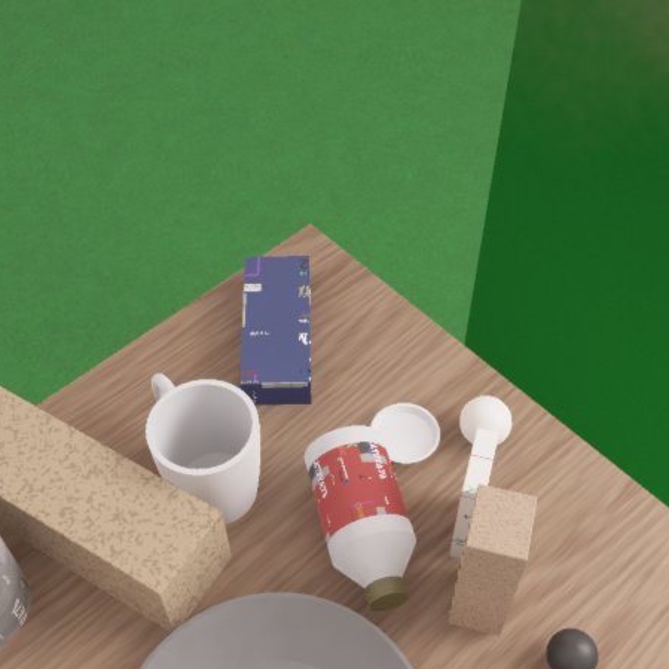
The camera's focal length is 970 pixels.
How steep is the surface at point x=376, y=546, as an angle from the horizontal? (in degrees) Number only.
37

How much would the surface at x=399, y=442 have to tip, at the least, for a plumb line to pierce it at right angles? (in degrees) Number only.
0

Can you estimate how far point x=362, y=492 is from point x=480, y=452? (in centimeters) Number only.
9.4

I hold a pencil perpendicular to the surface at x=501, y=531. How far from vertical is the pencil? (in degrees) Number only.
0

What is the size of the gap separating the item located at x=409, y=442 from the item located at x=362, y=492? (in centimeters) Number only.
0.7

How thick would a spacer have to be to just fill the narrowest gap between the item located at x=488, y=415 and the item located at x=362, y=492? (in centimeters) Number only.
6.9

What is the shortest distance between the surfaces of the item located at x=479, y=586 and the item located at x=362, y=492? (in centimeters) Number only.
3.1

